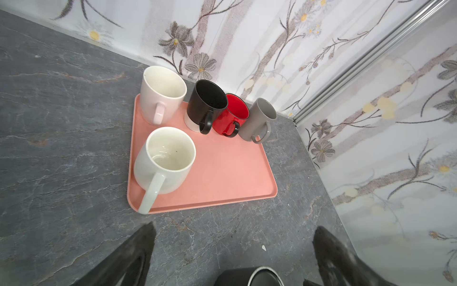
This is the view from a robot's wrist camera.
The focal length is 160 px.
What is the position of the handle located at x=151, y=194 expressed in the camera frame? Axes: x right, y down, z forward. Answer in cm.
(-11.8, 7.1, 22.8)
